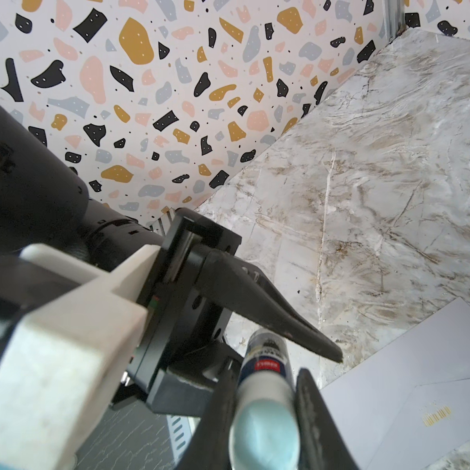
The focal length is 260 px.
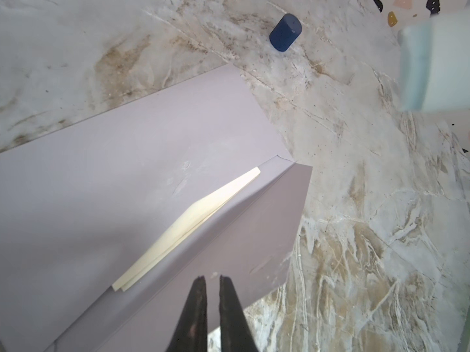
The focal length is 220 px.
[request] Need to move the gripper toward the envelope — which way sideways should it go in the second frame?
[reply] left
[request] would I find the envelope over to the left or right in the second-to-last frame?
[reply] right
